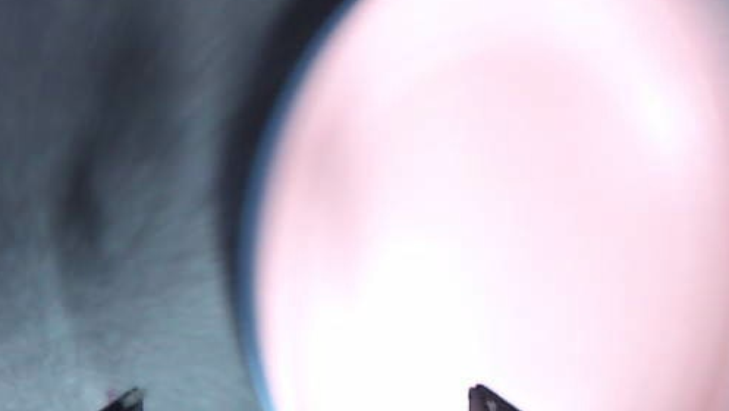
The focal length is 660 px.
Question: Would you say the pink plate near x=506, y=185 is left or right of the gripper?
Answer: From what I can see, right.

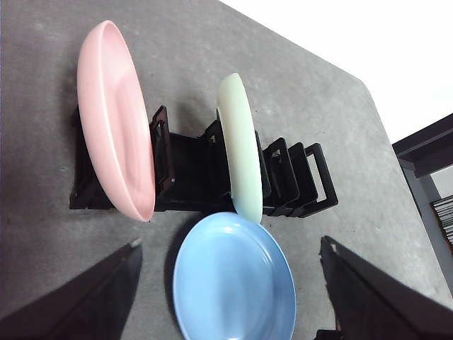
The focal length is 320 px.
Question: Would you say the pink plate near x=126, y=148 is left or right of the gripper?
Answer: From what I can see, left.

